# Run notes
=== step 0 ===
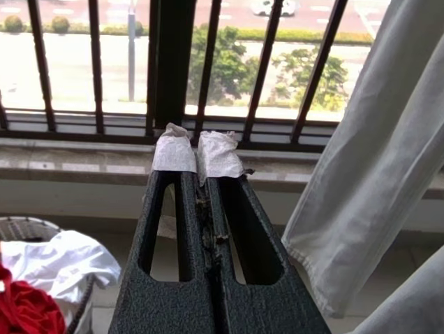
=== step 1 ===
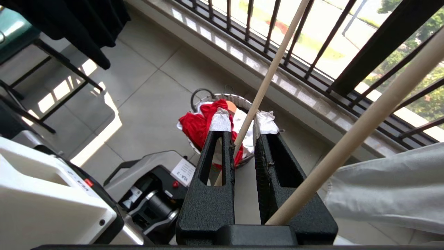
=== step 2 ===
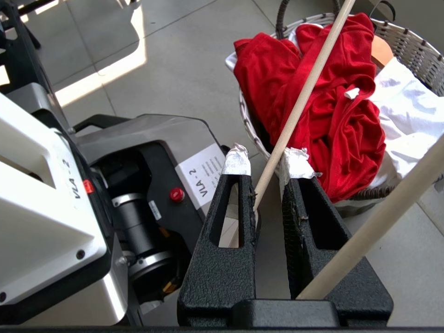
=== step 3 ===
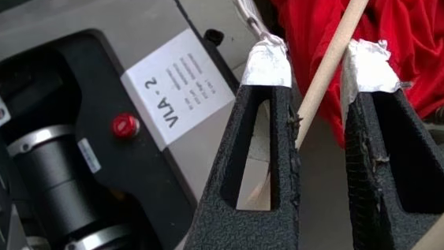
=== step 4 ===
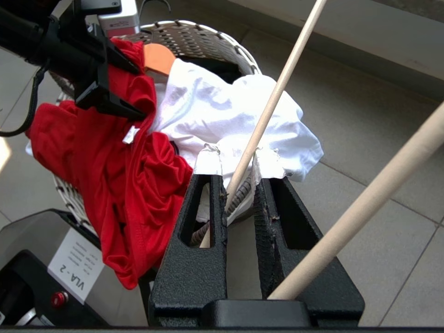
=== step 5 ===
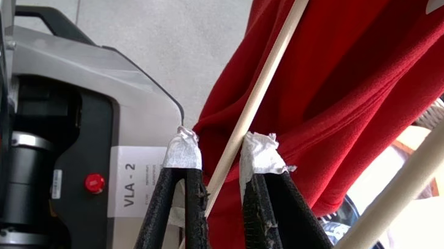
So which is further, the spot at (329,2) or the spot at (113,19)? The spot at (113,19)
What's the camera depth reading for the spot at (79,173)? 54.9 cm
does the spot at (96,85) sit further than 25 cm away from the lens Yes
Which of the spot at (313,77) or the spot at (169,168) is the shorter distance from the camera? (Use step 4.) The spot at (169,168)
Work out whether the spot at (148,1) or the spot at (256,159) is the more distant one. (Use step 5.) The spot at (148,1)
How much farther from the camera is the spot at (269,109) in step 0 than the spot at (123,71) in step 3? 63.6 cm
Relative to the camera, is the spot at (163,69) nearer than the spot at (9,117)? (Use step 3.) Yes
